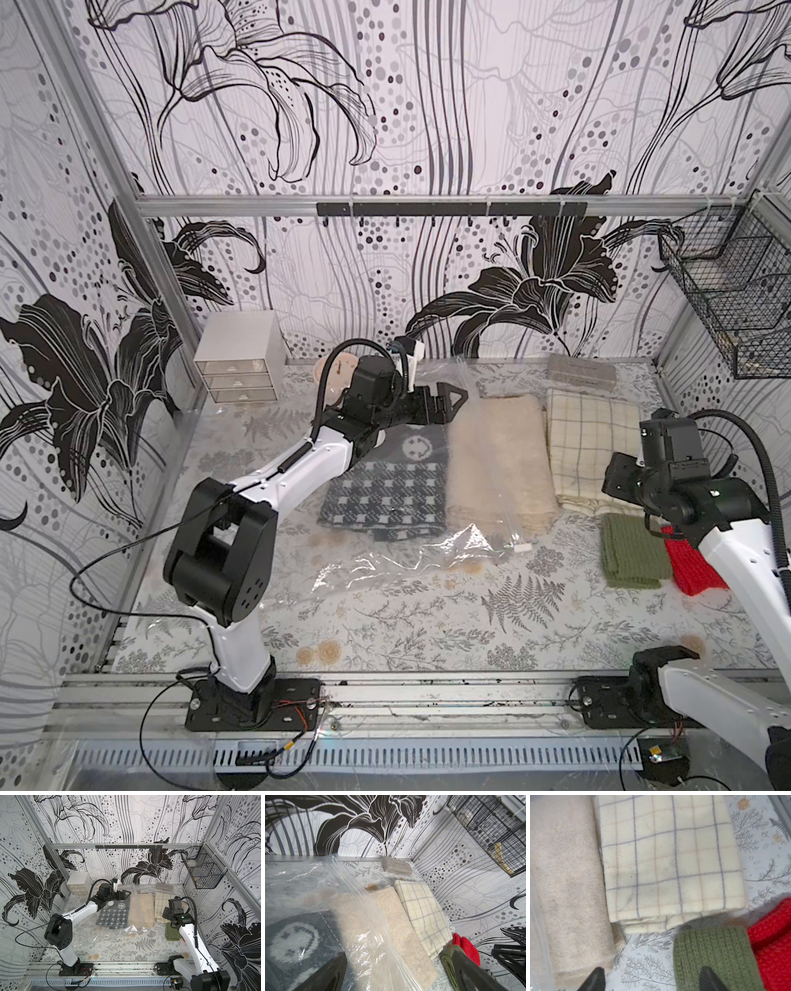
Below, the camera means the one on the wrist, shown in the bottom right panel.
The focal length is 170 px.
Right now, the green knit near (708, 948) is 14.7 cm from the gripper tips.
